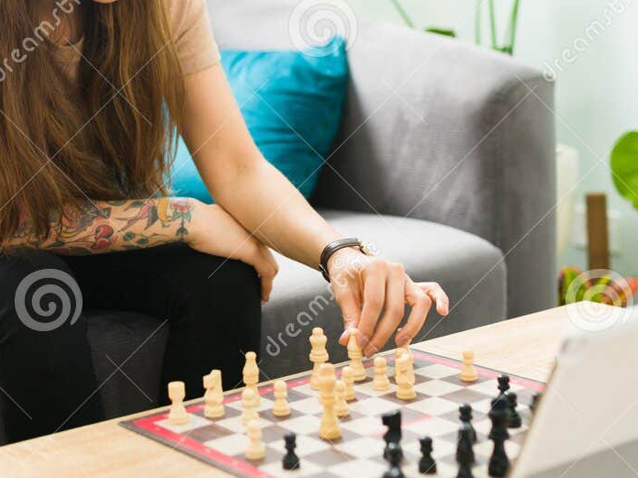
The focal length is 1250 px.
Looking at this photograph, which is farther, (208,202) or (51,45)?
(208,202)

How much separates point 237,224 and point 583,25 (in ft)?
5.12

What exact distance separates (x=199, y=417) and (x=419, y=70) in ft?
3.94

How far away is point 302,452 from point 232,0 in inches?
67.4

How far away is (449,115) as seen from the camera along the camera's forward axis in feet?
7.36

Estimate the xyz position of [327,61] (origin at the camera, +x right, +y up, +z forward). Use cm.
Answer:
(2, 34, 240)

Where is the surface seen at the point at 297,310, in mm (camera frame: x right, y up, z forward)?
(-33, -107, 1900)

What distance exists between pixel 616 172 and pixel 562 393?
1.76 m

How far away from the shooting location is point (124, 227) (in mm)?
1675

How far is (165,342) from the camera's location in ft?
5.70

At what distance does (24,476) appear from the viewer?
110cm

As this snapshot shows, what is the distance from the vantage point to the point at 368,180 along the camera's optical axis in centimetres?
240

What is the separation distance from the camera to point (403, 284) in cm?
151

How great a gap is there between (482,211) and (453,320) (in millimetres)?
223

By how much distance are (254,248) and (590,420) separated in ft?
2.73

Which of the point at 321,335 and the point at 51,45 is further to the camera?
the point at 51,45

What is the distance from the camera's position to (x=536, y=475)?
3.19 feet

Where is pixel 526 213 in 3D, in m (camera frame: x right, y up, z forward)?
(0.36, 0.05, 2.26)

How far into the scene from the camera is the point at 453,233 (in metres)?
2.22

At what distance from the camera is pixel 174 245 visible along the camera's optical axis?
1741 mm

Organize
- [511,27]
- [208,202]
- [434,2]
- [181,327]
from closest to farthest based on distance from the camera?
[181,327], [208,202], [511,27], [434,2]

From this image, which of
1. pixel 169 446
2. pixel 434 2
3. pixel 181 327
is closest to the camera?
pixel 169 446

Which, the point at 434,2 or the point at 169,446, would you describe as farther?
the point at 434,2
